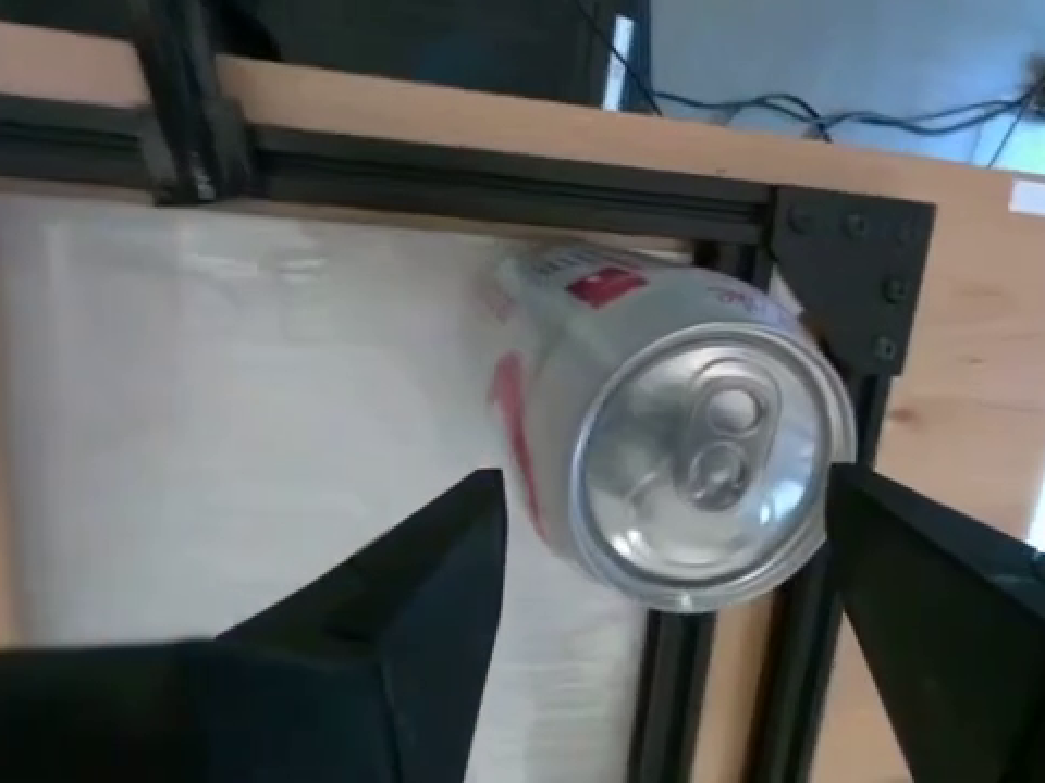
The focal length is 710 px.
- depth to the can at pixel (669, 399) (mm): 126
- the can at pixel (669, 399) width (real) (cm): 6.9
